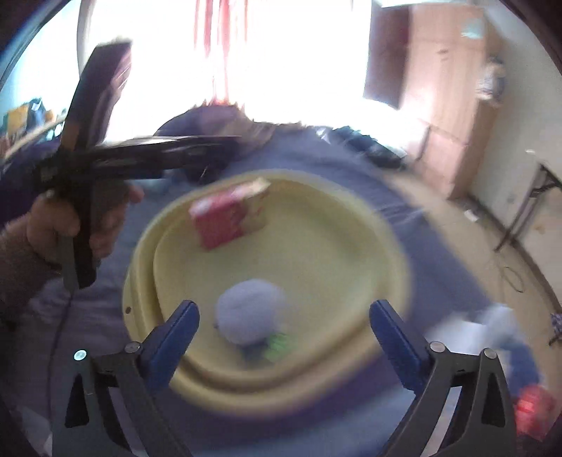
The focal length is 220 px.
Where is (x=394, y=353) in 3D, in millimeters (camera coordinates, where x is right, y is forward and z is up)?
(49, 77, -51)

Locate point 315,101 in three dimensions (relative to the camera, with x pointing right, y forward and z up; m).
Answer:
(0.297, 1.683, 1.207)

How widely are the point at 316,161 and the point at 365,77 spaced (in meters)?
1.687

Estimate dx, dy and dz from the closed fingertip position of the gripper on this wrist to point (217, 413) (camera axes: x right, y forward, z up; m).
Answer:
(-0.061, 0.018, -0.128)

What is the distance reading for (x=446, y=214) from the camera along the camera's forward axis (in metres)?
1.183

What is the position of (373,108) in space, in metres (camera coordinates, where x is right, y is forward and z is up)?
(0.901, 1.766, 1.264)

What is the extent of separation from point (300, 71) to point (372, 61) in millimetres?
660

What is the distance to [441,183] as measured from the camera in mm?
1327

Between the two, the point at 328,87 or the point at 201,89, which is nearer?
the point at 201,89

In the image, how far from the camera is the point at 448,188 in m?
1.280

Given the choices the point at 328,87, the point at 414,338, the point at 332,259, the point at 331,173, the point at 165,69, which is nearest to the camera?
the point at 414,338

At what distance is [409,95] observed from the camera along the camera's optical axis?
1.328 m

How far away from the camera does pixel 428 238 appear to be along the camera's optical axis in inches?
12.99

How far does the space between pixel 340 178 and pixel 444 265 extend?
0.271 m

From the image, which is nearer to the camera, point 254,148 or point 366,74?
point 254,148

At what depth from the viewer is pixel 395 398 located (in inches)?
6.23

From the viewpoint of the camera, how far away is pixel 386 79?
145.1 cm

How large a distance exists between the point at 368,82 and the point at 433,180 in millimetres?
1031

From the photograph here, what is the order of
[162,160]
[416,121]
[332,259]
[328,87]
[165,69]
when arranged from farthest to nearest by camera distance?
1. [328,87]
2. [416,121]
3. [165,69]
4. [332,259]
5. [162,160]

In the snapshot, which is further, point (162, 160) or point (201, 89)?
point (201, 89)

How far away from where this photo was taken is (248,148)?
46.5cm

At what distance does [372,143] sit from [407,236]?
1.523 metres

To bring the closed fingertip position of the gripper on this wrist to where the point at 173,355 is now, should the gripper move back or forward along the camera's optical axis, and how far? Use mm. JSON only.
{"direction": "back", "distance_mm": 55}

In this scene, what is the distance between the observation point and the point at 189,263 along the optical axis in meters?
0.250

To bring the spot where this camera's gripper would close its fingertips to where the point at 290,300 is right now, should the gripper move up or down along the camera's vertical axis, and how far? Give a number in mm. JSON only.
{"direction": "down", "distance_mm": 32}

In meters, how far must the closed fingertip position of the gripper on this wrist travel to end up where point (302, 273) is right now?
0.126

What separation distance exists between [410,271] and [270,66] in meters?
1.815
